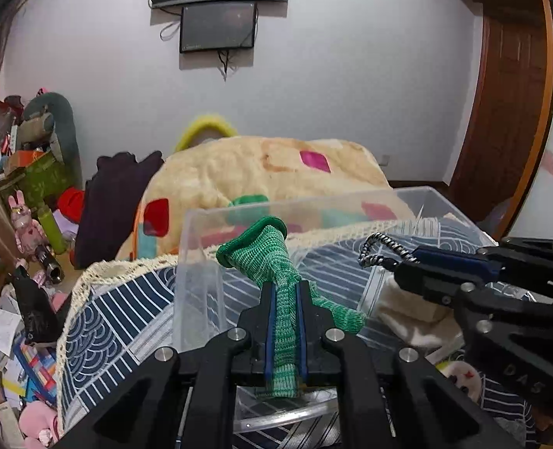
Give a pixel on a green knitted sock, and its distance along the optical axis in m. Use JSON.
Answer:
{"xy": [274, 265], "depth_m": 0.129}

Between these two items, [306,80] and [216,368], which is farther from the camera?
[306,80]

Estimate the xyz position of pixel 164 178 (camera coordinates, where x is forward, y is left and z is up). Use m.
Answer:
(0.549, 0.285, 0.117)

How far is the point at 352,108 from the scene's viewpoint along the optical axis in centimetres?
139.7

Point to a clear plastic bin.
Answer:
(201,272)

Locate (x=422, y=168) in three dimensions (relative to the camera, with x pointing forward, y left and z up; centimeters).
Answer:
(183.2, -132.1, 52.0)

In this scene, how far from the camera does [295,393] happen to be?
0.312ft

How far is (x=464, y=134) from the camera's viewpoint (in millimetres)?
1587

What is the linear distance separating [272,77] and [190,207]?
3.538 ft

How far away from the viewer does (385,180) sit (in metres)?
0.73

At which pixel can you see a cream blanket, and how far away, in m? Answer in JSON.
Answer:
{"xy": [272, 171], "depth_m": 0.587}

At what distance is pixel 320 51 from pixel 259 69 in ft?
1.26

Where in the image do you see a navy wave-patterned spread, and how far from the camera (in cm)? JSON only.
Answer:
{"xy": [125, 306], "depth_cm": 19.1}

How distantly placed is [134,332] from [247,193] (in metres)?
0.41

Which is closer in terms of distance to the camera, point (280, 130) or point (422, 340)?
point (422, 340)

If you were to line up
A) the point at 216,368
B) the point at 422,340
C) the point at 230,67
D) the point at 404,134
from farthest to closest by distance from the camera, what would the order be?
the point at 404,134 > the point at 230,67 > the point at 422,340 > the point at 216,368

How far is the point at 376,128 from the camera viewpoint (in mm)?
1518

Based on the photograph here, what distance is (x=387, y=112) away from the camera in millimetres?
1450

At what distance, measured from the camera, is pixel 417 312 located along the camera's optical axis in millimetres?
143

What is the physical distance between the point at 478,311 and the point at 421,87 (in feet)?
6.43

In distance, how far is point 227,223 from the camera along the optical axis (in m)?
0.20
